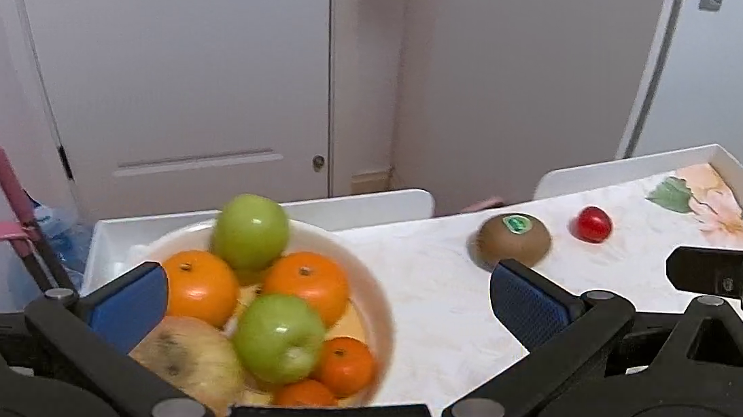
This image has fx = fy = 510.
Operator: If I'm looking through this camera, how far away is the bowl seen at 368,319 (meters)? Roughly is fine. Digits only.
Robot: 0.32
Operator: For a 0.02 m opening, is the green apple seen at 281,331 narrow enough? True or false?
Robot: false
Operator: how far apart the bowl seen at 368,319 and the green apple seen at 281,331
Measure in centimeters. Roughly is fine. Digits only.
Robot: 9
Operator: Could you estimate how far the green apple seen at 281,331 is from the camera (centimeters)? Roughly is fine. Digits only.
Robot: 26
